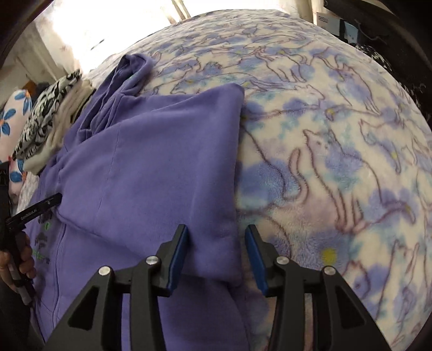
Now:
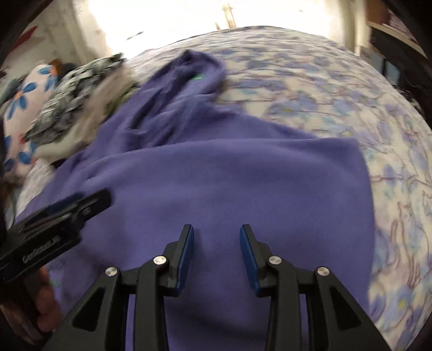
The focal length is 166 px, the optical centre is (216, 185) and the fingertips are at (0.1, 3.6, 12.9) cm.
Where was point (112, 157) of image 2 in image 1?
[71, 151]
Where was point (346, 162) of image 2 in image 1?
[213, 105]
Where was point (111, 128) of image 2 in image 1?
[73, 132]
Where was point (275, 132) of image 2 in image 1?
[167, 102]
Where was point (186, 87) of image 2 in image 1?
[120, 86]
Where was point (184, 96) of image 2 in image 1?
[114, 95]
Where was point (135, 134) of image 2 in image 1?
[84, 132]
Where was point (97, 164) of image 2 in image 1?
[63, 159]
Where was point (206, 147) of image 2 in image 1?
[116, 129]
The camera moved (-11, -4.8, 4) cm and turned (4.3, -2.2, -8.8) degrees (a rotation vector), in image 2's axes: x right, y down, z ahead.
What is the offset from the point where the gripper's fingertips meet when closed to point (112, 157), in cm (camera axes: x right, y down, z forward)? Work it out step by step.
In image 1: (71, 151)
Lens distortion: too large to triangulate
Depth ≈ 19.1 cm
Right of the camera ≈ -14.2 cm
Down from the camera ≈ -3.8 cm
Offset = (right, down, depth) - fingertips = (-14.2, -3.8, 19.1) - (0.1, 3.6, 12.9) = (-14.3, -7.4, 6.2) cm
Would closing now pinch that exact spot? no
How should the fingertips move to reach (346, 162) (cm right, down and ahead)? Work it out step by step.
In image 1: (213, 105)
Lens distortion: too large to triangulate
Depth ≈ 12.2 cm
Right of the camera ≈ 12.5 cm
Down from the camera ≈ -2.2 cm
Offset = (right, down, depth) - fingertips = (12.5, -2.2, 12.2) - (0.1, 3.6, 12.9) = (12.4, -5.8, -0.7) cm
Would closing now pinch that exact spot? no
